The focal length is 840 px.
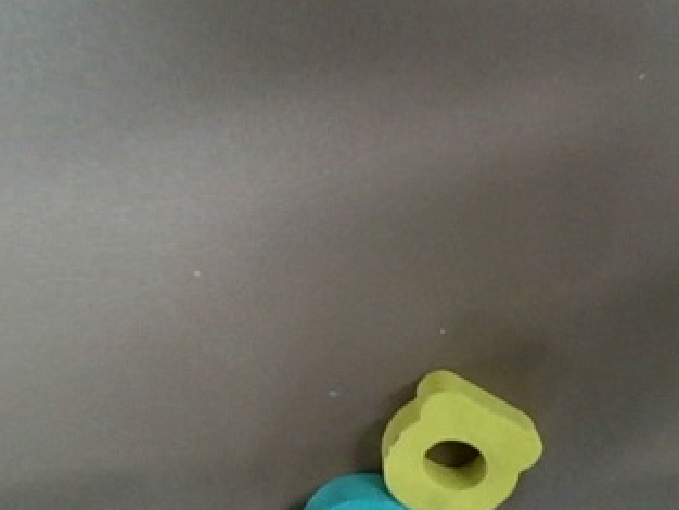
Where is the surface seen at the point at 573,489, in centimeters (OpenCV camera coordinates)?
(4.5, 4.5, 15.6)

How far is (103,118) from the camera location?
0.132 meters

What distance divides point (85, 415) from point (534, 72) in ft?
0.315

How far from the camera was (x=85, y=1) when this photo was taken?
126 millimetres

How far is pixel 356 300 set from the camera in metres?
0.143

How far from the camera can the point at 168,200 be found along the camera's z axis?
13.7 centimetres

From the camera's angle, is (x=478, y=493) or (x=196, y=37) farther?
(x=478, y=493)

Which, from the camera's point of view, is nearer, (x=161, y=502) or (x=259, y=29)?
(x=259, y=29)

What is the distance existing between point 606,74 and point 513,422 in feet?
0.198

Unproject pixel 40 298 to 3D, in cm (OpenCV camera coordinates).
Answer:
(-4.9, 0.7, 14.4)

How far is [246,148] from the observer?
133 millimetres

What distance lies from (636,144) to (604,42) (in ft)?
0.057

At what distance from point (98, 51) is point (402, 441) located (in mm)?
79

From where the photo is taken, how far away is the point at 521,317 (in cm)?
14.3

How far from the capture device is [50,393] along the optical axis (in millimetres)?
150

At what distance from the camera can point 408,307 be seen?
0.469ft

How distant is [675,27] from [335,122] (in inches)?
2.13

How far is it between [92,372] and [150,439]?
1.6 cm

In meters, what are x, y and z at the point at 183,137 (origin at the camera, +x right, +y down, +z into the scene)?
(-0.024, -0.018, 0.133)

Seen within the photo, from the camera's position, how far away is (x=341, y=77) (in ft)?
0.422
